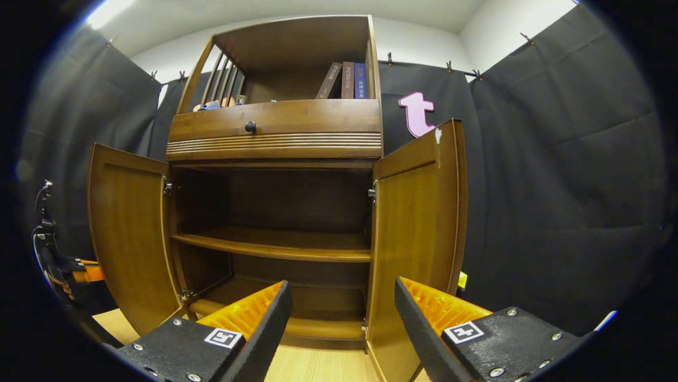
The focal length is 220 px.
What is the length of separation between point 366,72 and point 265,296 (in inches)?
32.35

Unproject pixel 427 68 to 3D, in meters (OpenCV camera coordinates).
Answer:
(0.558, -0.854, 1.081)

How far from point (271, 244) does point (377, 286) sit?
31.1 cm

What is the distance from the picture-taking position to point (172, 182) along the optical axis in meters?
0.487

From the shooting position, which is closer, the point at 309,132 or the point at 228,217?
the point at 309,132

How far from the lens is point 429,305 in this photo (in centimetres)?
10.3

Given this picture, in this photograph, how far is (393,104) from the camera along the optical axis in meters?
1.030

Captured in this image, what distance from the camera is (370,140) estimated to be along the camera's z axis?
0.448m

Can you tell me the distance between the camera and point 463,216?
0.162 m

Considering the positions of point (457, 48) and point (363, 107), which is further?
point (457, 48)

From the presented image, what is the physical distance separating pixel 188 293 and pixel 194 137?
54.7 cm

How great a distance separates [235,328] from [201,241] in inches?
21.15

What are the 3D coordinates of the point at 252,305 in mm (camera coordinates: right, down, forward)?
(-51, 79, 107)

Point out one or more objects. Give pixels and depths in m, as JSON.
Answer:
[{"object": "shoe cabinet", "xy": [274, 132], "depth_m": 0.454}, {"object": "inner shelf", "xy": [273, 245], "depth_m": 0.550}]

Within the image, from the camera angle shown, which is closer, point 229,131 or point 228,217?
point 229,131

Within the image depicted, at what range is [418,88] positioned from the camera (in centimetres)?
105.5

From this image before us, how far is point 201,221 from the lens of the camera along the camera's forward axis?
2.125 feet

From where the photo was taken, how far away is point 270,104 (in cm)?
46.2
